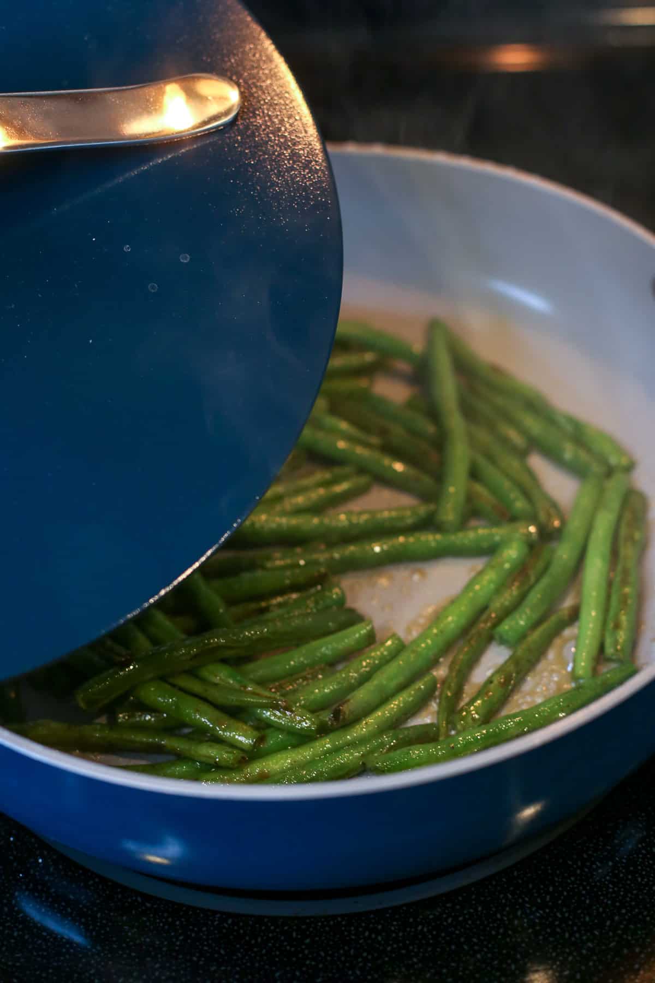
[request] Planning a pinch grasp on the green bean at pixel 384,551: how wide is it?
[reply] About 8 millimeters, judging by the image.
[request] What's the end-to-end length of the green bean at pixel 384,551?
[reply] I'd guess 110 millimeters.
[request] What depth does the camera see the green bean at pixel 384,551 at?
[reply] 516 millimeters.
